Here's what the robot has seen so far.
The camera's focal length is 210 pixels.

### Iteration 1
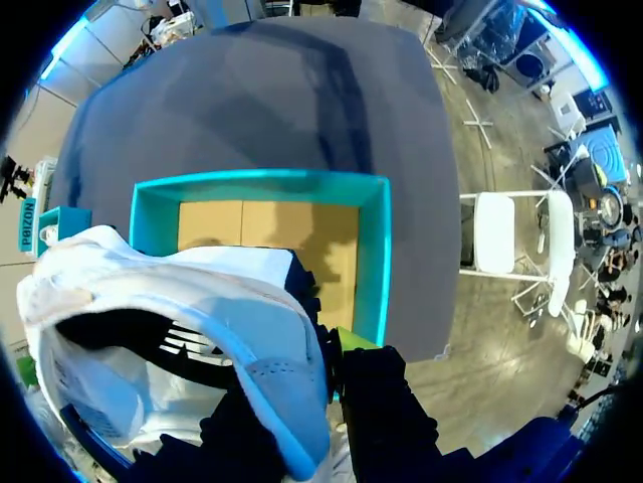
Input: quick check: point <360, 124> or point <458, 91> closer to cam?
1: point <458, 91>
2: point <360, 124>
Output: 2: point <360, 124>
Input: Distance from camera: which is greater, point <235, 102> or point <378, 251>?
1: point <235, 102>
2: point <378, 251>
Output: 1: point <235, 102>

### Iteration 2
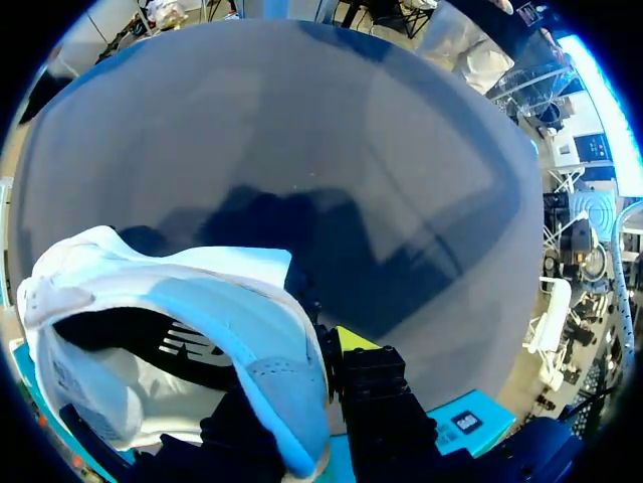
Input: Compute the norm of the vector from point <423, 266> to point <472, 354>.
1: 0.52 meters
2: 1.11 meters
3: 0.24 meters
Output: 3: 0.24 meters
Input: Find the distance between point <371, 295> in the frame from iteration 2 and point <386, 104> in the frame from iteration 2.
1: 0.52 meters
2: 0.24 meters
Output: 2: 0.24 meters
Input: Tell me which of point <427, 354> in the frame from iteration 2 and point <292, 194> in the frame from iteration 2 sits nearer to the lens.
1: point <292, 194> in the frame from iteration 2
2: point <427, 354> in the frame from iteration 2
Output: 1: point <292, 194> in the frame from iteration 2
